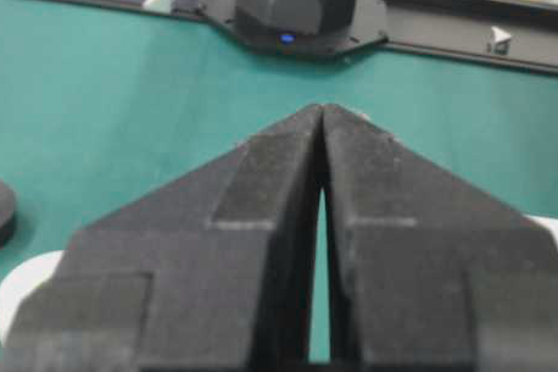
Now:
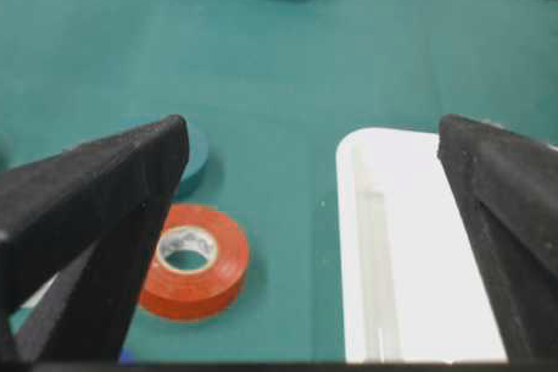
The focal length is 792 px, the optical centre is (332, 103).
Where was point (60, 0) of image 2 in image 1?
[89, 73]
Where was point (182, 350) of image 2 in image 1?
out of view
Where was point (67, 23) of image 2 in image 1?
[95, 94]
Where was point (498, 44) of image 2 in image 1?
[516, 123]
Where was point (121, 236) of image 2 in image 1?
on the gripper
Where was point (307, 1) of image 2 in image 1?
[328, 78]
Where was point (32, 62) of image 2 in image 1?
[60, 131]
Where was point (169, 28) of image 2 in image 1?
[194, 101]
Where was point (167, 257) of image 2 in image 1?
hidden
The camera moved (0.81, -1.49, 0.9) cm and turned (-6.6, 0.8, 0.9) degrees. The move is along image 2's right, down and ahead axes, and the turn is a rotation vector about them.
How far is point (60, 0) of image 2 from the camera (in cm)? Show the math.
Match in image 1: (89, 73)
Lens distortion: small
Corrected for the turn = (89, 73) rotated by (6.6, -0.8, -0.9) degrees = (73, -16)
Shift in y = -16 - 0 = -16 px
Pixels from centre = -16 - 103 = -119 px
Depth = (focal length × move down - pixels from centre × move ahead) / shift = (792 × (-1.49) - (-119) × 0.9) / (-16) = (-1180.08 - (-107.1)) / (-16) = -1072.98 / (-16) = 67.1 cm
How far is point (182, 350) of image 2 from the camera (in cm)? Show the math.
Match in image 1: out of view, so can't triangulate
Depth by eye ≈ 43.1 cm
